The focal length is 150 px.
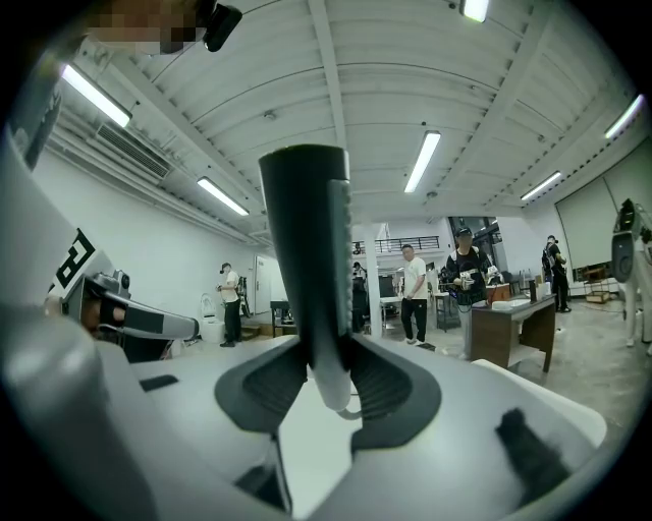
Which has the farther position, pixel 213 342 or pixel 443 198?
pixel 443 198

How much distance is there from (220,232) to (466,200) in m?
6.28

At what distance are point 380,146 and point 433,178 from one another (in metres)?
1.35

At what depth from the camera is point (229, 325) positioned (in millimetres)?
2567

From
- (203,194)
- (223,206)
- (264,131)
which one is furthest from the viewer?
(223,206)

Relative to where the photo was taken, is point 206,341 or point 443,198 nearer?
point 206,341

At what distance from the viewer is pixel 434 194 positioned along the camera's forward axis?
225.4 cm

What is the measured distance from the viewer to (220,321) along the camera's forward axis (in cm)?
323.2

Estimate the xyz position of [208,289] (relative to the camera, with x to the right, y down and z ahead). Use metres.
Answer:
(-2.885, 0.673, 3.081)

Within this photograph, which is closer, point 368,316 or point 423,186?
point 423,186

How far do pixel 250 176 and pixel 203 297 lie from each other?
270.3 centimetres

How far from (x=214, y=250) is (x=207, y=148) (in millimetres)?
2677

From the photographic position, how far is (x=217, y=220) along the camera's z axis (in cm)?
316.3

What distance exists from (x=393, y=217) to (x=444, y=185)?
4.343 feet

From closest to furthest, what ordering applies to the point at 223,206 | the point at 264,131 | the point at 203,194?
the point at 264,131
the point at 203,194
the point at 223,206

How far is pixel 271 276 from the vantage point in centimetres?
587.0

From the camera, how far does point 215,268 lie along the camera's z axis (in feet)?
11.04

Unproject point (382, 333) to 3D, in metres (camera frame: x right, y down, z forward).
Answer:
(1.082, 1.482, 2.910)

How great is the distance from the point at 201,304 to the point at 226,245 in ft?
5.83

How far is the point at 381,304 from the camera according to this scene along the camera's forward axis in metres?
3.03

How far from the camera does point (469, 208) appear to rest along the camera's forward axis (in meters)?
3.02

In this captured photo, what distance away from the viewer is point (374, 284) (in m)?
3.11

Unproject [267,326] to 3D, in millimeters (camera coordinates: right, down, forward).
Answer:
(-1489, 1553, 3378)
